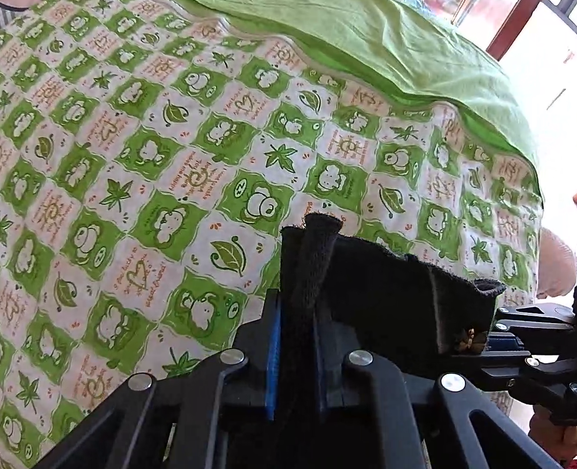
Question: Where along the depth axis is pixel x=136, y=433, counting from the camera? [cm] Round it.
Answer: That's 5 cm.

Question: Give the depth of the plain green sheet @ x=327, y=14 relative to the camera. [cm] Round it.
Answer: 33 cm.

